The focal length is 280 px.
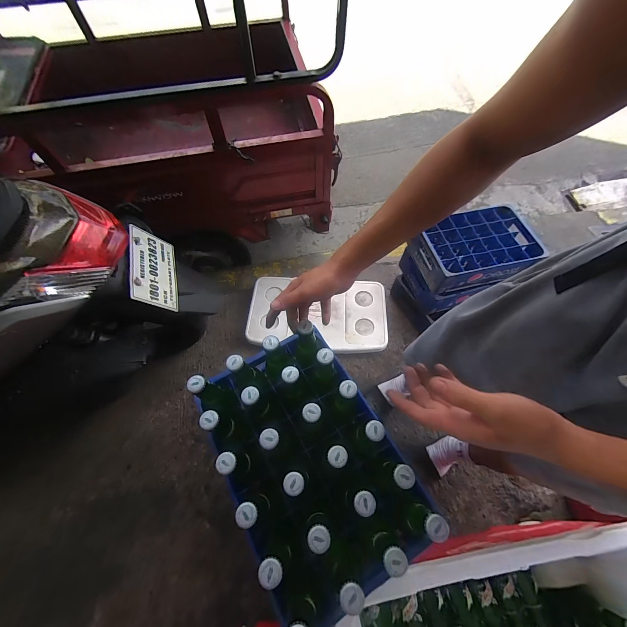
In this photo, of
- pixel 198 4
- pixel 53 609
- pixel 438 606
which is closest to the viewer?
pixel 438 606

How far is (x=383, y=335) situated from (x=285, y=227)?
103.8 centimetres

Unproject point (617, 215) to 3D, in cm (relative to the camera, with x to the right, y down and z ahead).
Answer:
(173.3, -56.0, 160.3)

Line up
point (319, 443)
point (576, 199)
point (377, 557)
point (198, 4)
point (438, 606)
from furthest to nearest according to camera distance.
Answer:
point (576, 199) > point (198, 4) > point (438, 606) > point (319, 443) > point (377, 557)

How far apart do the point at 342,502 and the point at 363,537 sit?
0.172ft

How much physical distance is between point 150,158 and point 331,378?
0.888m

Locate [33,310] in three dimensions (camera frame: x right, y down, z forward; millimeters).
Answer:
(-532, -6, 536)

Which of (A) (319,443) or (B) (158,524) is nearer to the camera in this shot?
(A) (319,443)

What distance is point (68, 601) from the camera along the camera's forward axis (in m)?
0.781

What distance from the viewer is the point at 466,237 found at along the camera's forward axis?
1.055 m

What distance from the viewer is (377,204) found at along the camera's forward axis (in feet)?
6.378

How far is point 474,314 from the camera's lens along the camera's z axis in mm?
545

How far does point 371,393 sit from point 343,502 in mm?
641

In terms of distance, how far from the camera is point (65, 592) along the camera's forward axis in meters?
0.792

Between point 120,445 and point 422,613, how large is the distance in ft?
3.410

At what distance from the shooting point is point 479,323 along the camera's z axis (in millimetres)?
540

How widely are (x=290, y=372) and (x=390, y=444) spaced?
0.223 metres

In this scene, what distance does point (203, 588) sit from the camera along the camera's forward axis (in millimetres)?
831

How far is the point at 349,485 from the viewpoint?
0.458 metres

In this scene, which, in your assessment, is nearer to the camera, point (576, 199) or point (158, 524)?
point (158, 524)

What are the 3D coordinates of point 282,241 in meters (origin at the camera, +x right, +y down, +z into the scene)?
(-0.200, -0.464, 1.816)

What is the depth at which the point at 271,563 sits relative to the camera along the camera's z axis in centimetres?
32.2

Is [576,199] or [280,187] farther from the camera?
[576,199]
